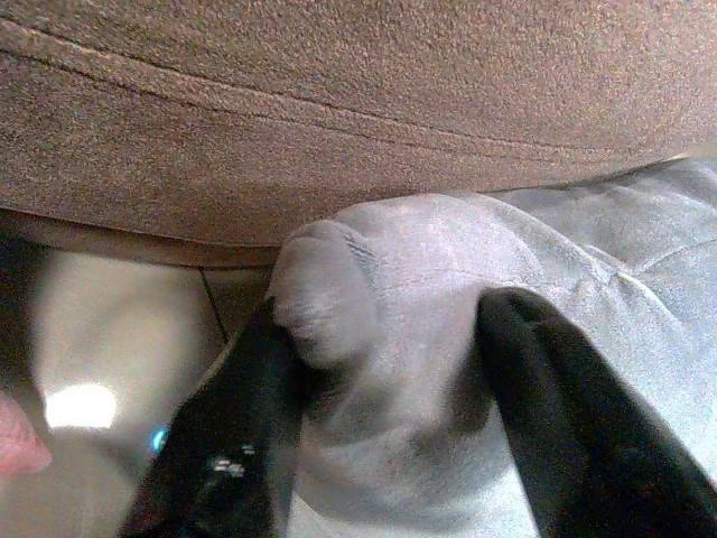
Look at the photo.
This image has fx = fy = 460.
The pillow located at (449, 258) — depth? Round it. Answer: It's 10cm away.
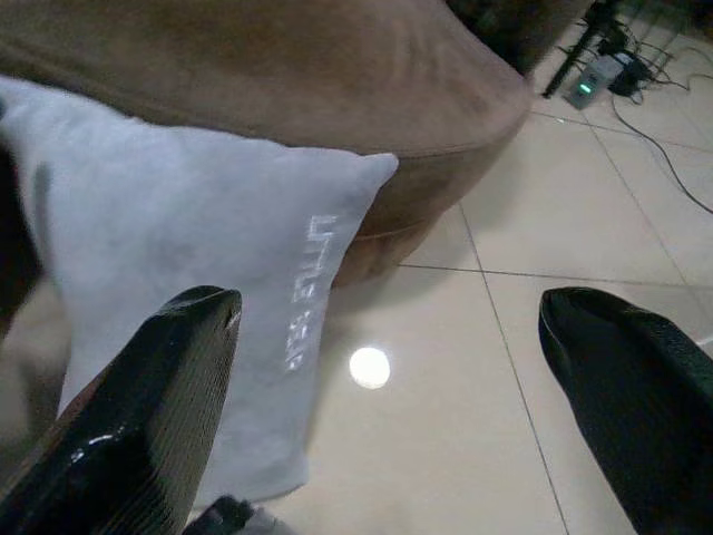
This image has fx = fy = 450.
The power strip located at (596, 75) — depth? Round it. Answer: It's 128cm away.
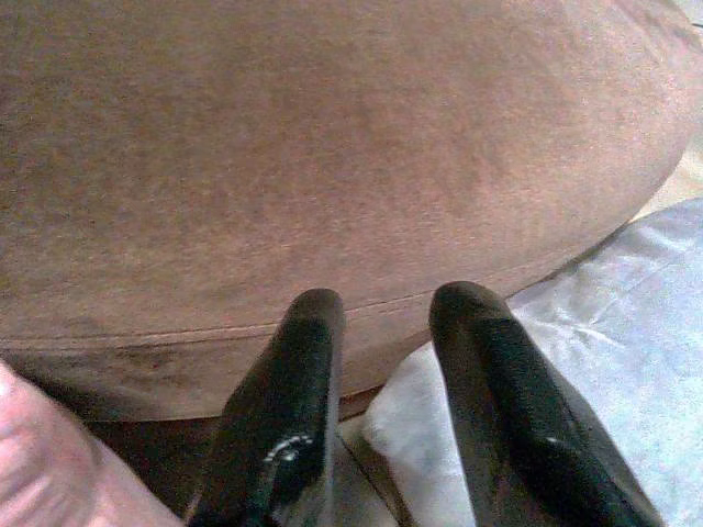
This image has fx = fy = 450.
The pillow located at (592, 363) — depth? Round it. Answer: It's 18cm away.
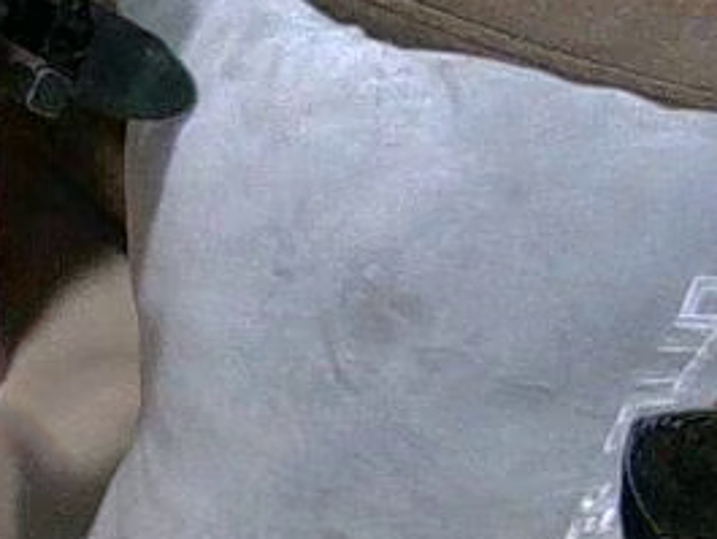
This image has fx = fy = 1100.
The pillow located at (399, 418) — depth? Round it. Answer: It's 39cm away.
